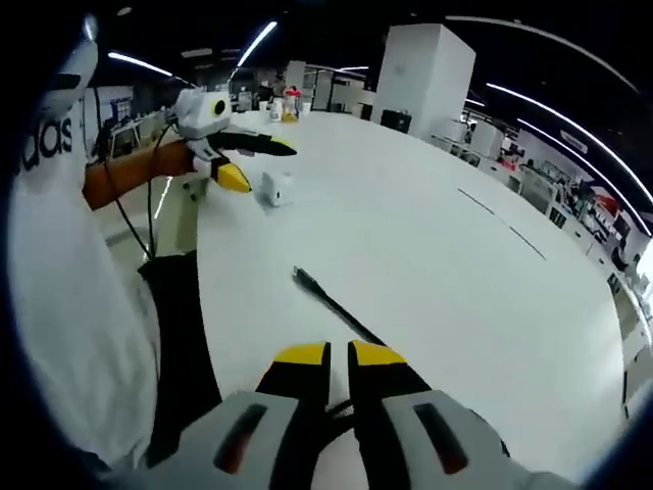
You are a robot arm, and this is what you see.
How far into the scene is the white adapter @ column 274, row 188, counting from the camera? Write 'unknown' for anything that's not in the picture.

25.7 centimeters, roughly.

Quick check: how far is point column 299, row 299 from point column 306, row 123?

Roughly 104.7 centimeters in a straight line.

